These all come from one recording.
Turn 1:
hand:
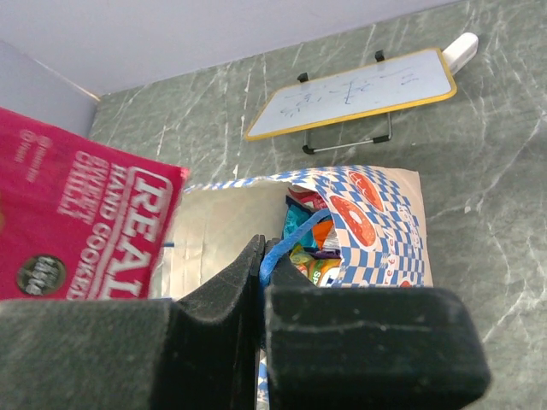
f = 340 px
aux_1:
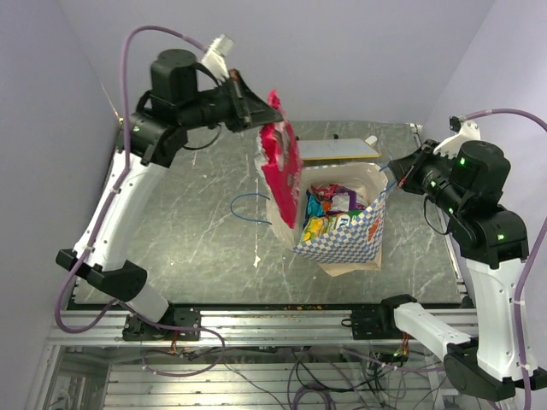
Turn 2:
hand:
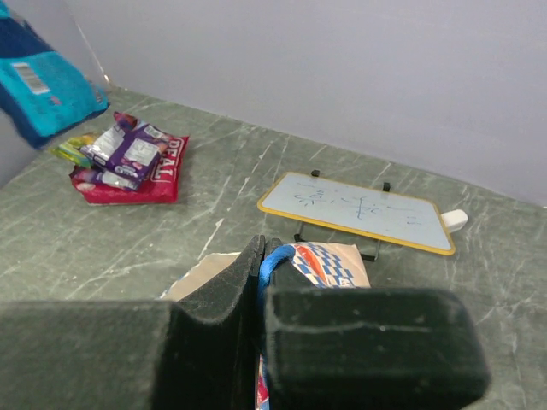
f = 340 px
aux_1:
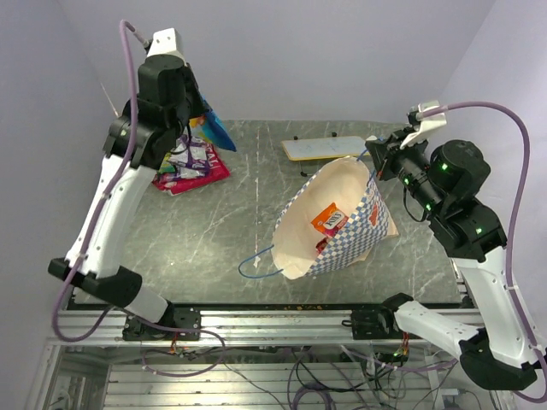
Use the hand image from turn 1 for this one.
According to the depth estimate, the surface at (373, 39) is 64.3 cm from the camera.
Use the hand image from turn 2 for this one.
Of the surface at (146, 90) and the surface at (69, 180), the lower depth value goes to the surface at (69, 180).
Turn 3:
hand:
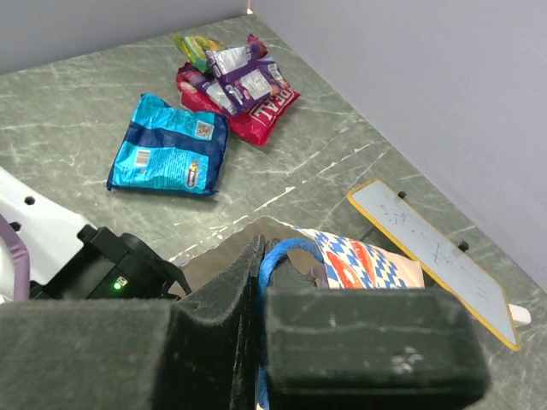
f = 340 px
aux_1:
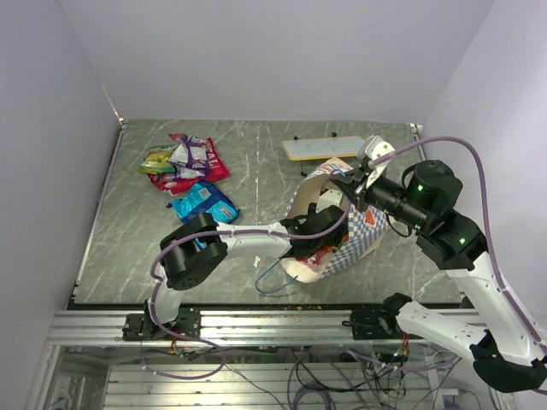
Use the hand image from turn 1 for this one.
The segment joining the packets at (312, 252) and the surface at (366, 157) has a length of 22.2 cm.
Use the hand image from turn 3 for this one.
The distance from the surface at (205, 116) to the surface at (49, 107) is 29.4 cm.
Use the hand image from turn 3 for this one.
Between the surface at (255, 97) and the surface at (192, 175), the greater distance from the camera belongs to the surface at (255, 97).
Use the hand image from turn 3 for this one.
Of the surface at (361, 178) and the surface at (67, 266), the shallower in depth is the surface at (67, 266).
